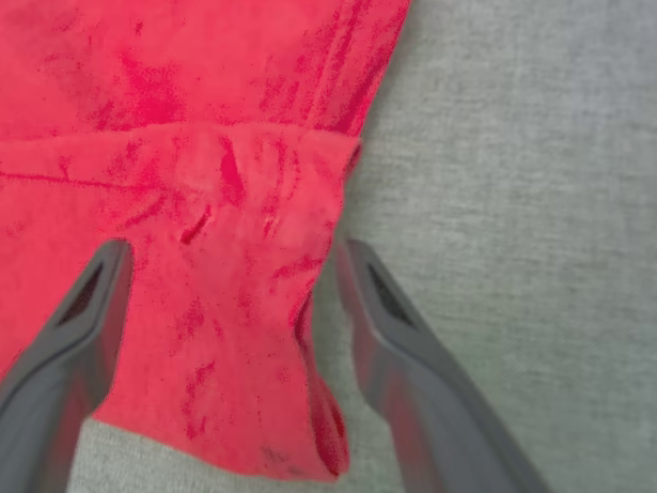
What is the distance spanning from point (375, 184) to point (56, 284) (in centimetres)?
9.6

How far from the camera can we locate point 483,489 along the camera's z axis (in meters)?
0.067

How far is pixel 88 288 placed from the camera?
84 mm

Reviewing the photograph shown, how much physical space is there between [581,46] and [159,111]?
0.397 ft

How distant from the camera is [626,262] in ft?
0.476

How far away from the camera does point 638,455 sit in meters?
0.138

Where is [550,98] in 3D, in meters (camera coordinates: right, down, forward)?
(0.059, -0.040, 0.153)

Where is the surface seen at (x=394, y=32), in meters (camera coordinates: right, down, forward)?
(0.018, -0.061, 0.151)

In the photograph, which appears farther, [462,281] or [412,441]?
[462,281]

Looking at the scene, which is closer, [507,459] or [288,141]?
[507,459]

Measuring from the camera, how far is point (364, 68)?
0.149m

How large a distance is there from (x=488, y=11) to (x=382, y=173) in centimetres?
5.8

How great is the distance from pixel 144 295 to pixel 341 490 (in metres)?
0.073

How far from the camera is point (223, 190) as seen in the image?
0.134 m

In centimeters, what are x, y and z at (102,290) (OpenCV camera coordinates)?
(-3.8, 0.8, 8.3)

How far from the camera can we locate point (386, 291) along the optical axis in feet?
0.304

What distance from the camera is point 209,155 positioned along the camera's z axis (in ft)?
0.451

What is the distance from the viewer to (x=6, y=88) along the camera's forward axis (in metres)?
0.153

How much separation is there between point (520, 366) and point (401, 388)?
7.2 cm
